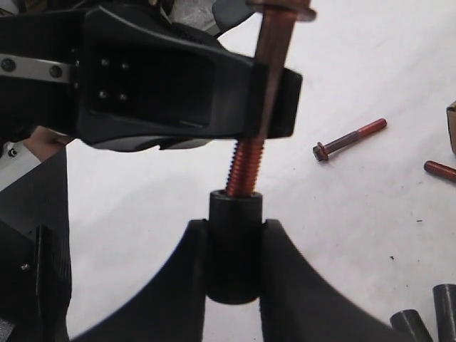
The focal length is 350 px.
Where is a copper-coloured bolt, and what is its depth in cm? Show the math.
Location: (322, 151)
Opposite edges: (314, 156), (381, 118)
Apparent size = sqrt((381 - 314)**2 + (156 - 118)**2) = 77 px
Actual size ~ 7.4 cm
Distance = focal length * actual size / apparent size = 350 * 7.4 / 77 = 33.6 cm
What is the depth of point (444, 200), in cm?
26.6
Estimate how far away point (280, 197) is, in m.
0.344
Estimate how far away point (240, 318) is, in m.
0.274
